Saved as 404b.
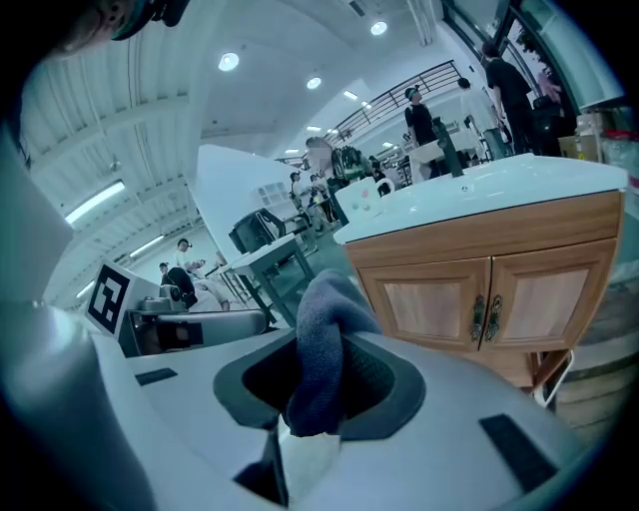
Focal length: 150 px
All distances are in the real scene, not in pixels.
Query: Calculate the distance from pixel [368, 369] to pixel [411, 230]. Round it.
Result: 24 centimeters
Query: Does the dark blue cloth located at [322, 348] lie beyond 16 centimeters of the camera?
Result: no
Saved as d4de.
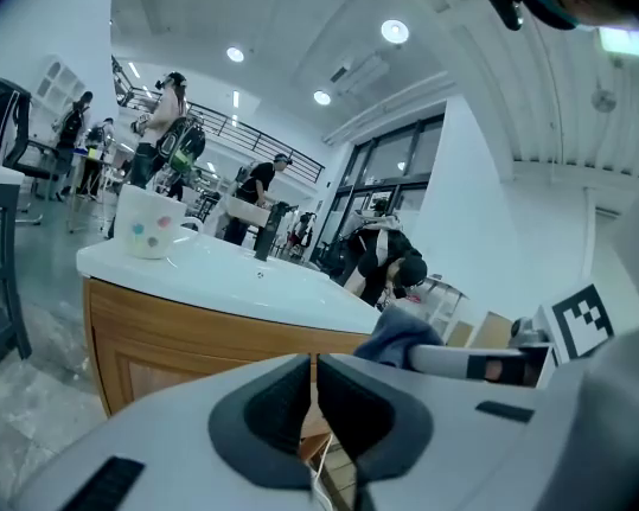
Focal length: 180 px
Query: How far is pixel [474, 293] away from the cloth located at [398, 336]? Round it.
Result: 244 centimeters
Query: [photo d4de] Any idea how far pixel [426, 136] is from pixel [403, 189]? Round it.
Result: 148 centimeters
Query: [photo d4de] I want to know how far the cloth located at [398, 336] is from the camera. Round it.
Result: 15 centimeters
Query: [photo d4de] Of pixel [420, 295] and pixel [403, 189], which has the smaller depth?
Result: pixel [420, 295]
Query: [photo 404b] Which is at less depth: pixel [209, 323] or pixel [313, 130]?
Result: pixel [209, 323]
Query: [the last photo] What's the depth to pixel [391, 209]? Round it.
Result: 377 centimeters
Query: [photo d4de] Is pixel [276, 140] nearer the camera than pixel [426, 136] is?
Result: no
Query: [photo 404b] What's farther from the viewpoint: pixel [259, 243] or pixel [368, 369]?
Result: pixel [259, 243]
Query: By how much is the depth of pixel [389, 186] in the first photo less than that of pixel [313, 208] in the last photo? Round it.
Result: 566 centimeters
